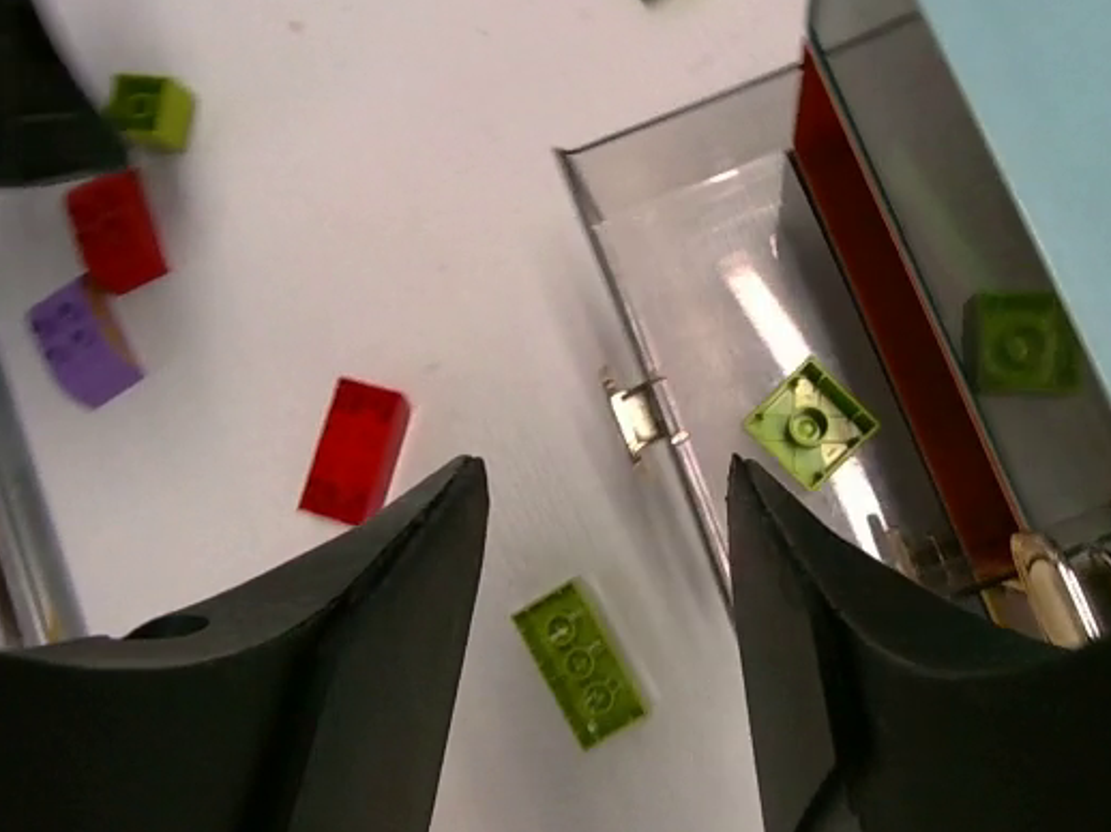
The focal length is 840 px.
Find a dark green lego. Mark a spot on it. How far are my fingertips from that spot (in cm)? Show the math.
Where the fingertips would meet: pixel (606, 477), depth ≈ 14.9 cm
Dark green lego: pixel (563, 629), depth ≈ 35.7 cm
Ahead = object depth - fingertip depth = 35.7 - 14.9 = 20.8 cm
Right of the fingertips ≈ -2.7 cm
Down from the fingertips ≈ 8.8 cm
Straight-line distance = sqrt(ahead^2 + right^2 + down^2) = sqrt(20.8^2 + (-2.7)^2 + 8.8^2) = 22.7 cm
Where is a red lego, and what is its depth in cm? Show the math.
Position in the image: (367, 419)
Opposite edges: (336, 520), (377, 387)
Span in the image = sqrt((377 - 336)^2 + (520 - 387)^2) = 139 px
True span ≈ 6.2 cm
Depth = focal length * true span / span in the image = 840 * 6.2 / 139 = 37.5 cm
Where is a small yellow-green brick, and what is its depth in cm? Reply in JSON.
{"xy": [153, 108], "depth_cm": 41.4}
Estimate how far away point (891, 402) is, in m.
0.364
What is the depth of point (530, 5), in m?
0.423
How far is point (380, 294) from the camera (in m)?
0.407
